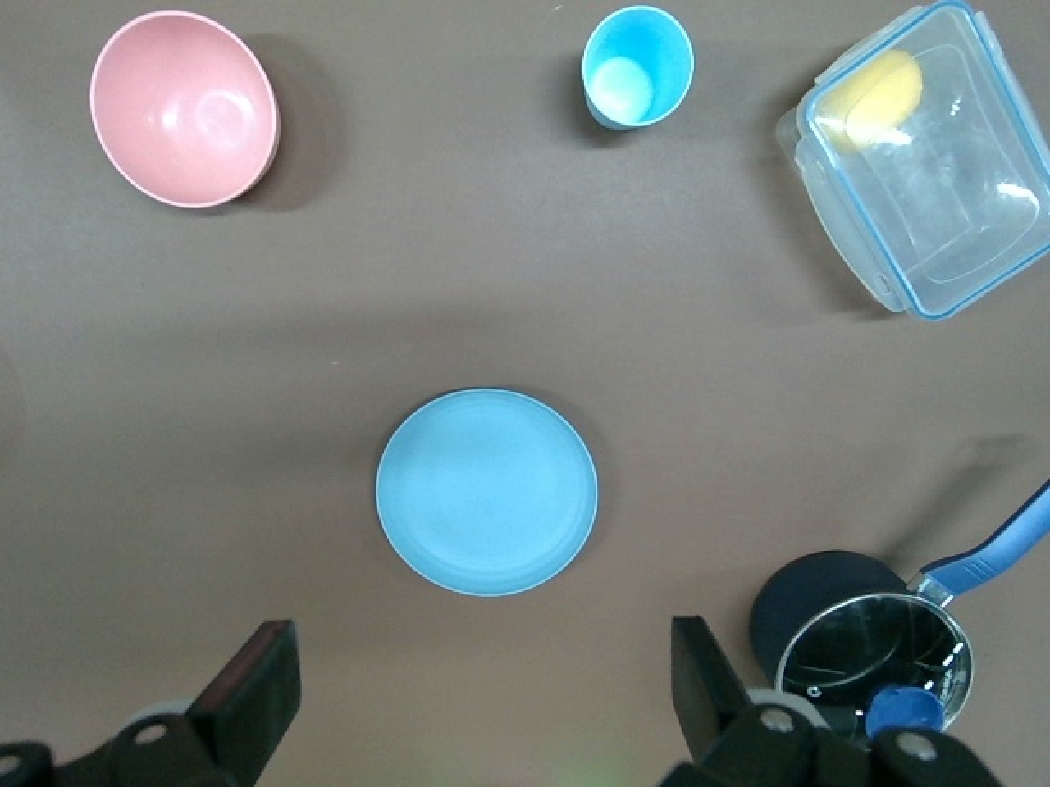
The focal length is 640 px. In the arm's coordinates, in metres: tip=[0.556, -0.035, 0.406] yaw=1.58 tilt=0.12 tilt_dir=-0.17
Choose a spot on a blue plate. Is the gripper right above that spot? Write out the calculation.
Blue plate: at (486, 491)
Spot straight below the gripper: (521, 357)
Gap right in the picture ~ -0.035 m
Gap up in the picture ~ -0.126 m
Picture right, in the arm's axes = (cos(yaw), sin(yaw)) = (cos(1.58), sin(1.58)) = (-0.009, 1.000)
Picture up, in the arm's axes = (-sin(yaw), cos(yaw)) = (-1.000, -0.009)
Move = gap right * picture right + gap up * picture up = -0.035 * (-0.009, 1.000) + (-0.126) * (-1.000, -0.009) = (0.126, -0.034) m
Goal = tip + move = (0.556, -0.035) + (0.126, -0.034) = (0.682, -0.069) m
Length of the move = sqrt(0.126**2 + (-0.034)**2) = 0.131 m
Lined up (within 0.02 m)? 0.131 >= 0.02, so no
